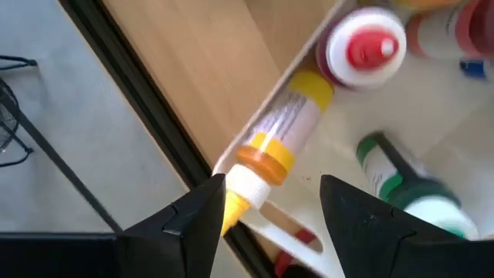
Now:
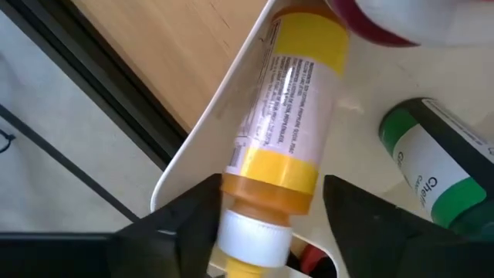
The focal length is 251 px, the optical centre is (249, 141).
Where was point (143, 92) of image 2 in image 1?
[178, 124]
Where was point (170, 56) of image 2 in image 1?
[199, 104]
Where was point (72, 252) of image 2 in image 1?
on the gripper
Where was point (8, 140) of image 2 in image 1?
[27, 153]
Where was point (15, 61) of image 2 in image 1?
[52, 84]
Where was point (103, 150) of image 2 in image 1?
[111, 172]
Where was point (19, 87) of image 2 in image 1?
[49, 106]
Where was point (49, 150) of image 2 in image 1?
[61, 166]
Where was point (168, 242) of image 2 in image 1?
on the gripper
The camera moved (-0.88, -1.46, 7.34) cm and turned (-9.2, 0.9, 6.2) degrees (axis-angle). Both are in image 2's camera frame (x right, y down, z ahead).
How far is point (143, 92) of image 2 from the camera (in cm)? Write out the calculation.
Match in image 1: (178, 124)
Lens distortion: small
Corrected for the turn = (178, 124) rotated by (9.2, -0.9, -6.2) degrees = (168, 91)
Disparity in x = 168 − 143 = 25 px
Pixels from centre = 168 − 249 = -81 px
Depth = (focal length × move right − pixels from centre × move ahead) / disparity = (251 × (-0.88) − (-81) × 7.34) / 25 = (-220.88 − (-594.54)) / 25 = 373.66 / 25 = 14.9 cm
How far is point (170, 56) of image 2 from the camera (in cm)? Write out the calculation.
Match in image 1: (199, 104)
Lens distortion: small
Corrected for the turn = (199, 104) rotated by (9.2, -0.9, -6.2) degrees = (187, 68)
Disparity in x = 187 − 170 = 17 px
Pixels from centre = 187 − 249 = -62 px
Depth = (focal length × move right − pixels from centre × move ahead) / disparity = (251 × (-0.88) − (-62) × 7.34) / 17 = (-220.88 − (-455.08)) / 17 = 234.2 / 17 = 13.8 cm
